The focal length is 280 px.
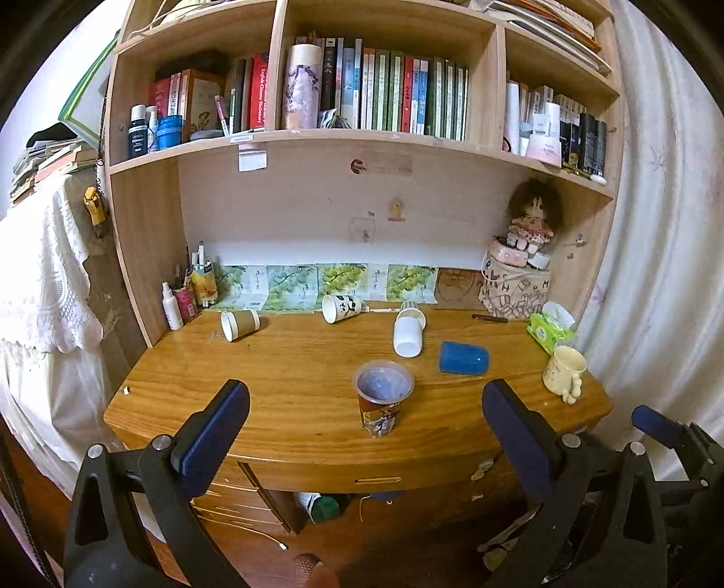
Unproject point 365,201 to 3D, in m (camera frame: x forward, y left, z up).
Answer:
(0.708, -0.006, 0.270)

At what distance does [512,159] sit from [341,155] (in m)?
0.424

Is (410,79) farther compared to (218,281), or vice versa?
(218,281)

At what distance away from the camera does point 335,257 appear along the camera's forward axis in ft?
2.558

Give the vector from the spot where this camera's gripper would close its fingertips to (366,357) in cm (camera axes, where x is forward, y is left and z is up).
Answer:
(46.3, -0.8, -8.5)

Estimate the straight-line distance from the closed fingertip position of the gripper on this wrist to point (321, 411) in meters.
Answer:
0.370

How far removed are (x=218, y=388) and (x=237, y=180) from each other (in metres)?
0.534

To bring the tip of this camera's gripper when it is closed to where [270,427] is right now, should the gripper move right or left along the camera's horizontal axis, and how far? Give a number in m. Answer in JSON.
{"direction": "left", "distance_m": 0.156}

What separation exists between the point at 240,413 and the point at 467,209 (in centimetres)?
78.6

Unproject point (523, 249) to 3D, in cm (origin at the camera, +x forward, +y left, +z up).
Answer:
(69.0, -45.9, 14.9)

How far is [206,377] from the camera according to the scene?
49.8 cm

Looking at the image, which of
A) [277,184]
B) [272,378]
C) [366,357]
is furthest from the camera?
[277,184]

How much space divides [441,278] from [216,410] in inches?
31.84

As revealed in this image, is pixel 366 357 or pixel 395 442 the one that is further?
pixel 366 357

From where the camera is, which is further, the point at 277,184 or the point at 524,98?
the point at 277,184

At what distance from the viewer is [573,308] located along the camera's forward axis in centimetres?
61.2

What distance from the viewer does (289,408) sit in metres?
0.457

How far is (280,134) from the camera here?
0.361m

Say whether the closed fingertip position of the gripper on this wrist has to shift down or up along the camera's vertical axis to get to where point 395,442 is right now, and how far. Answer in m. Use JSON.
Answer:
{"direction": "down", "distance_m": 0.192}

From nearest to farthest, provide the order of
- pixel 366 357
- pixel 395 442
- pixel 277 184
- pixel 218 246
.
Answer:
pixel 395 442
pixel 366 357
pixel 277 184
pixel 218 246

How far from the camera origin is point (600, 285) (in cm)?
53.3

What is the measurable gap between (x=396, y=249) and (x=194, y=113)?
66.1 cm

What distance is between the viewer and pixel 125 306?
0.499 metres

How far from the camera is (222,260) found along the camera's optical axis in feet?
2.486

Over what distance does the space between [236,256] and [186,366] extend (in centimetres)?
36.6

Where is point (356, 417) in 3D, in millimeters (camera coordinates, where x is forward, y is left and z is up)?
(452, 11, -200)

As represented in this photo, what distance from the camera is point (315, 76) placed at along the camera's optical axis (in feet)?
1.132
